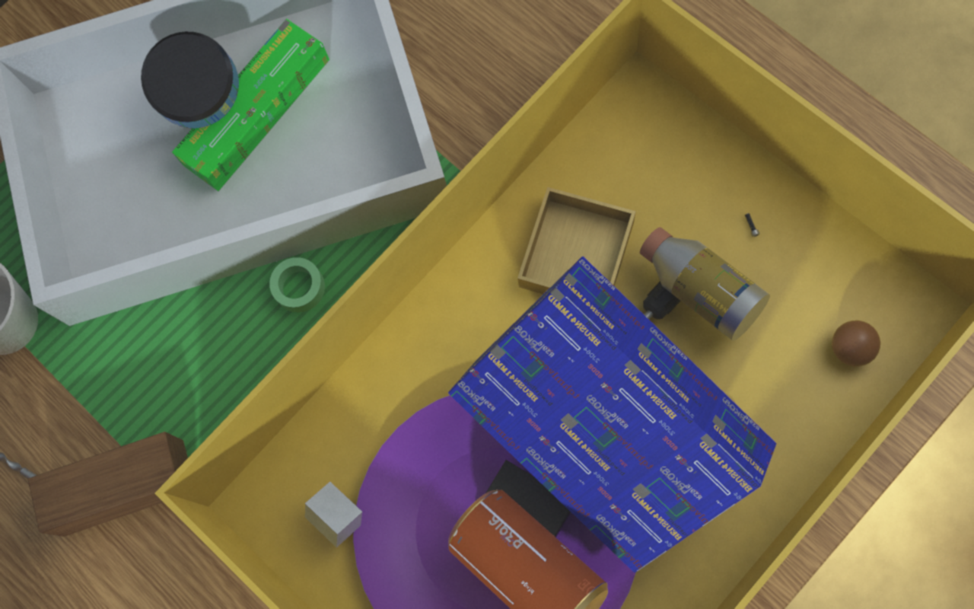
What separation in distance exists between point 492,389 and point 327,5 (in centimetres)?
47.0

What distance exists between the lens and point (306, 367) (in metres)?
0.978

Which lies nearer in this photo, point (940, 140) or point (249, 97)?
point (249, 97)

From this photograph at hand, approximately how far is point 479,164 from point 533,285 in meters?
0.128

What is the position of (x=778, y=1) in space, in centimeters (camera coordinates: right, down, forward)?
(46.8, -48.8, 183.8)

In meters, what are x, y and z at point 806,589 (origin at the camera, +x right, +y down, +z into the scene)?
(0.446, 0.398, 1.595)

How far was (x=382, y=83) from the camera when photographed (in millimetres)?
1122

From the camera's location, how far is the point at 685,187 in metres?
1.073

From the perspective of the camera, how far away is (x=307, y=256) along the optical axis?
1.083 m

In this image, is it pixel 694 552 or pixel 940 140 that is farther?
pixel 940 140

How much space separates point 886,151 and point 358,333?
0.520 metres

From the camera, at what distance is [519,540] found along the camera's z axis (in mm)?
900

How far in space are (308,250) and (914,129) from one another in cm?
58.2

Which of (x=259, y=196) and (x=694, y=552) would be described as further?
(x=259, y=196)

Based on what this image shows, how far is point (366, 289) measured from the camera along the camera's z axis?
96.5 cm

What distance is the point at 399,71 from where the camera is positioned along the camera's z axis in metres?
1.045

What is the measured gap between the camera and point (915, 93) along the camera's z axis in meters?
1.779
